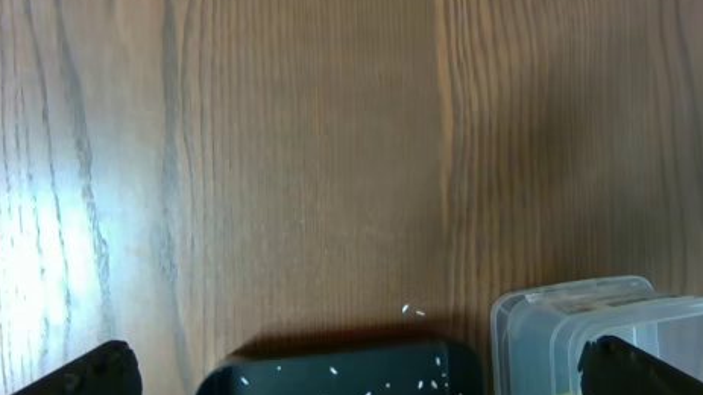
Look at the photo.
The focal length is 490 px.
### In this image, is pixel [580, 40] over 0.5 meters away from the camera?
no

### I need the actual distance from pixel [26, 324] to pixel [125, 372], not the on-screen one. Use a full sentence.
distance from pixel [26, 324] to pixel [125, 372] is roughly 0.285 meters

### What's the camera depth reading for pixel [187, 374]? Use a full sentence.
Pixel [187, 374] has a depth from the camera of 0.337 meters.

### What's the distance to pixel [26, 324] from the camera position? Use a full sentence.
Judging by eye, pixel [26, 324] is 0.318 meters from the camera.

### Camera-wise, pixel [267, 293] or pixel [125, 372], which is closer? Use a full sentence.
Comparing how far pixel [267, 293] and pixel [125, 372] are from the camera, the nearer is pixel [125, 372].

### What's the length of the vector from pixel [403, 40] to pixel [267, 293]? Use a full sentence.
The distance of pixel [403, 40] from pixel [267, 293] is about 0.208 meters.

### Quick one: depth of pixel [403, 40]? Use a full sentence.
The range from the camera to pixel [403, 40] is 0.363 meters.

